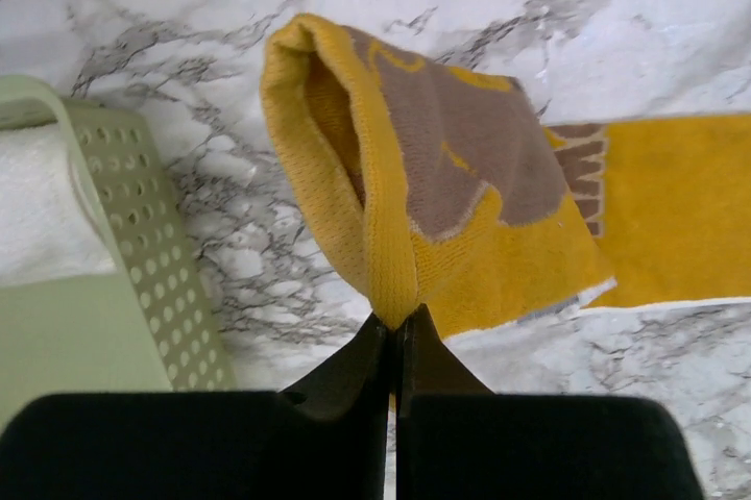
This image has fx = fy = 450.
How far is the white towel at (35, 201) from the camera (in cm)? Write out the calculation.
Actual size ~ 8.7 cm
Opposite edges: (26, 130), (45, 279)
Size in pixels = sqrt((45 - 26)**2 + (279 - 130)**2) = 150 px
Depth = focal length * actual size / size in pixels = 450 * 8.7 / 150 = 26.1 cm
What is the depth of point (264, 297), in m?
0.320
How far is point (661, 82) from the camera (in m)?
0.284
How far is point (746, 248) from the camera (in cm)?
30.4
